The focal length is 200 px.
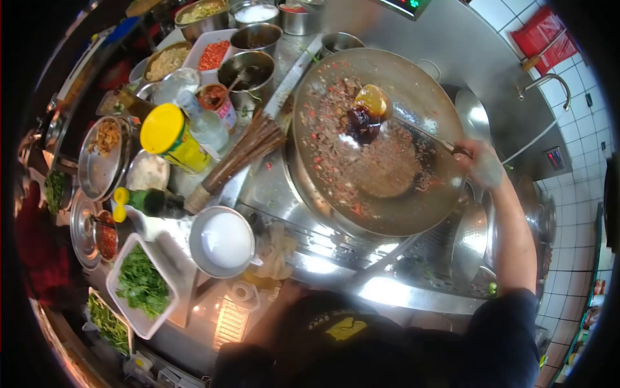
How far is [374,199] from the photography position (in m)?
0.51

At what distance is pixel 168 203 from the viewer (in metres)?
0.35

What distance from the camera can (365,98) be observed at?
0.45 metres

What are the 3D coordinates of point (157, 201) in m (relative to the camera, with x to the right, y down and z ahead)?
(-0.331, -0.003, 0.314)

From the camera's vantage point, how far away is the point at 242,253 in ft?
1.38

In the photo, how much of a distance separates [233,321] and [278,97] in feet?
4.61

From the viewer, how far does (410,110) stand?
54.4 cm

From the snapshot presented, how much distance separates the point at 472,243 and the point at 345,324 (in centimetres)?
64.1

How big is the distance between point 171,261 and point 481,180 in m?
0.73

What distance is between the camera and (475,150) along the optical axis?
0.28 meters

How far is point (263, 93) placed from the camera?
1.433ft

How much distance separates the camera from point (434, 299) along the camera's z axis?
50.6 cm

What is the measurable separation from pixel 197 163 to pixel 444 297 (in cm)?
83.1

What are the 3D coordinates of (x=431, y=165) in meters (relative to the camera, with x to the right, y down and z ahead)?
(0.353, -0.117, 0.544)

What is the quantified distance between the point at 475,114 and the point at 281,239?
0.89m

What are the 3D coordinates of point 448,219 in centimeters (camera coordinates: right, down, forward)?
(47.4, 5.9, 61.8)

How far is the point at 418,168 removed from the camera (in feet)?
1.84

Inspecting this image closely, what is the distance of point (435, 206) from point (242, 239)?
20.57 inches
